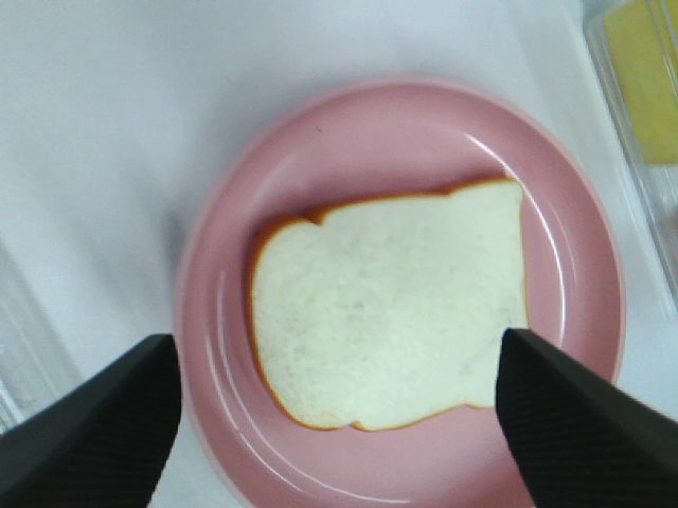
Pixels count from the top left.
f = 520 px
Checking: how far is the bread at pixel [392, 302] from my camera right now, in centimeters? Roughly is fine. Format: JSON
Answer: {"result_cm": 23}
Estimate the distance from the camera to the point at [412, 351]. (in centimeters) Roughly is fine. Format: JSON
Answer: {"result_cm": 23}
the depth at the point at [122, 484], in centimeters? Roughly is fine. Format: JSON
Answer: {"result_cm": 9}
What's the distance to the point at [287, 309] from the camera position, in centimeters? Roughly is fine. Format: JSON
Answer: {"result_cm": 22}
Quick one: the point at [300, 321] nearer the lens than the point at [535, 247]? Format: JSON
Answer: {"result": true}
